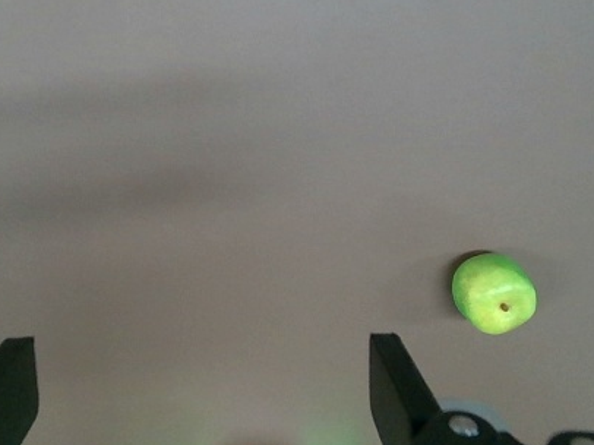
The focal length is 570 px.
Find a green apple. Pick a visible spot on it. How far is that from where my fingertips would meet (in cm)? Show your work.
Where the fingertips would meet: pixel (203, 346), depth ≈ 16.4 cm
Green apple: pixel (492, 290), depth ≈ 57.4 cm
Ahead = object depth − fingertip depth = 57.4 − 16.4 = 41.0 cm
Right of the fingertips ≈ 26.8 cm
Down from the fingertips ≈ 9.4 cm
Distance = √(ahead² + right² + down²) = √(41.0² + 26.8² + 9.4²) = 49.9 cm
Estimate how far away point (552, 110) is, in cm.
59.3
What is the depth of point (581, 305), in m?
0.65
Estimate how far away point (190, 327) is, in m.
0.66
